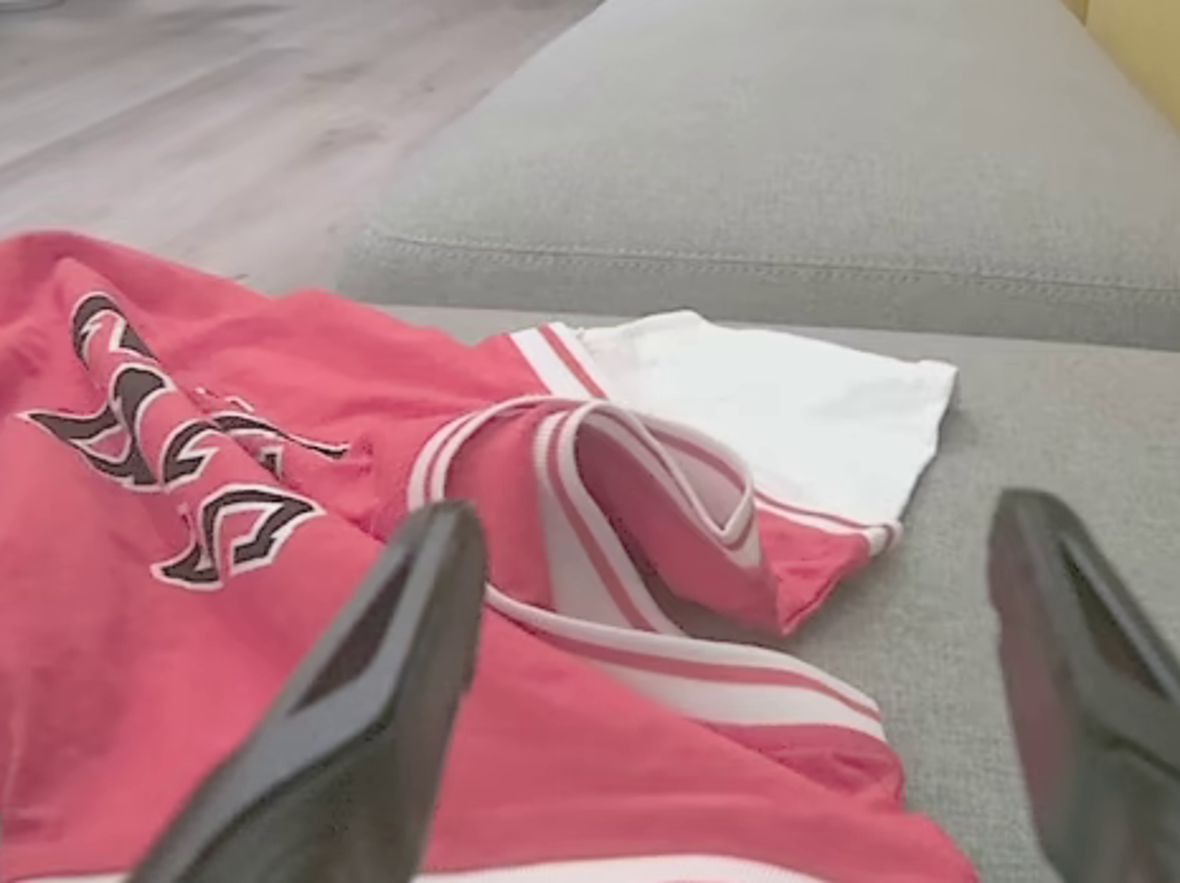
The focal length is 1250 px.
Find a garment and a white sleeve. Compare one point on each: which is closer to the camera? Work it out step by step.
Garment: at (1, 541), depth ≈ 26.4 cm
White sleeve: at (826, 407), depth ≈ 39.3 cm
Comparison: 26.4 < 39.3
Answer: garment
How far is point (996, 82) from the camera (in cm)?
96.0
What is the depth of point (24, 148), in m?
2.090
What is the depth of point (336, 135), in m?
2.184
